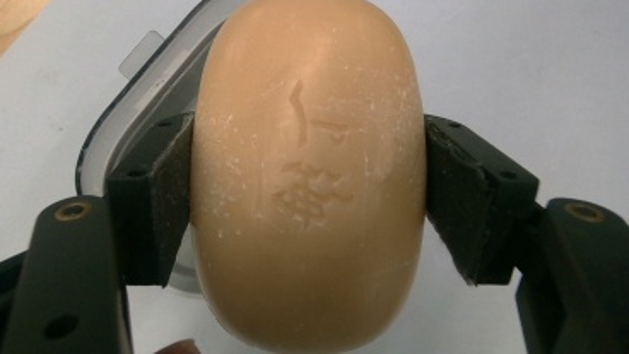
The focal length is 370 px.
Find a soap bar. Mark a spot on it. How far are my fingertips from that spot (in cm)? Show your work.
Where the fingertips would meet: pixel (298, 132), depth ≈ 10.8 cm
Soap bar: pixel (308, 147), depth ≈ 7.6 cm
Forward = object depth − fingertip depth = 7.6 − 10.8 = -3.2 cm
Right of the fingertips ≈ 0.1 cm
Down from the fingertips ≈ 0.4 cm
Total distance = √(forward² + right² + down²) = √((-3.2)² + 0.1² + 0.4²) = 3.2 cm
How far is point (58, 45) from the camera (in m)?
0.205
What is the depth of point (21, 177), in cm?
19.3
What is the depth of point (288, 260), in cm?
7.6
